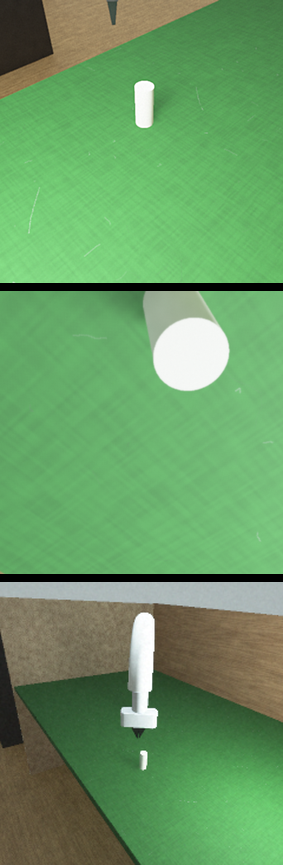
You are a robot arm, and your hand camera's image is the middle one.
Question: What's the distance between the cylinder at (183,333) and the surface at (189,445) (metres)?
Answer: ~0.119 m

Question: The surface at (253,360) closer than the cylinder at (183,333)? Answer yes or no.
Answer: no

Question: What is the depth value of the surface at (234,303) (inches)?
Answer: ~8.6 in

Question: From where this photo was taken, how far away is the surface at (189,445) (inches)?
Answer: ~10.3 in

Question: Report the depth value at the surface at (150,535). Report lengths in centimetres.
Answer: ~30.5 cm

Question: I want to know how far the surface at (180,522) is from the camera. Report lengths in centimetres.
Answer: ~29.9 cm

